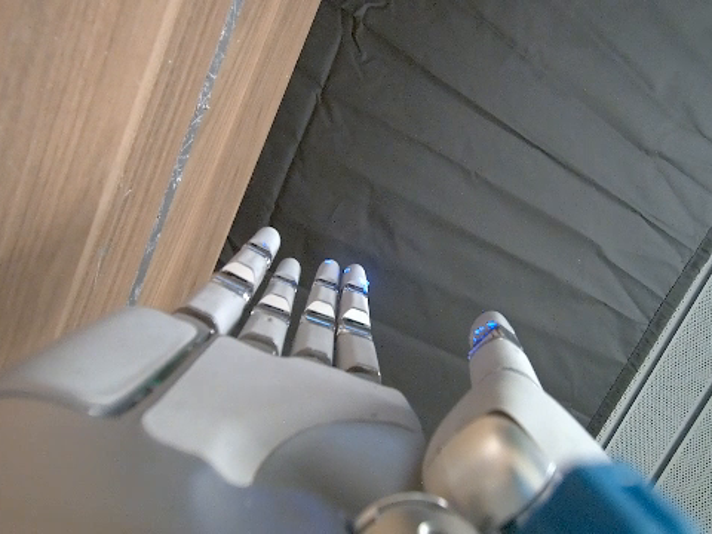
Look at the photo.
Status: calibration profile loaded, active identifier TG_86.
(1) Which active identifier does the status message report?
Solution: TG_86
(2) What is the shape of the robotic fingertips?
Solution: The robotic fingertips are rounded.
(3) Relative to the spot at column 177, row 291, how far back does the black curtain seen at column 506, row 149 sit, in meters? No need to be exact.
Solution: 0.15 m
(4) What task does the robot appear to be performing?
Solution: No particular task is evident, as the robotic hand is open and is not holding anything.
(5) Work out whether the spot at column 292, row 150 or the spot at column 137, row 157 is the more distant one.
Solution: The spot at column 292, row 150
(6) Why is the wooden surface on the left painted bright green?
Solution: The wooden surface on the left is not bright green; it is brown.
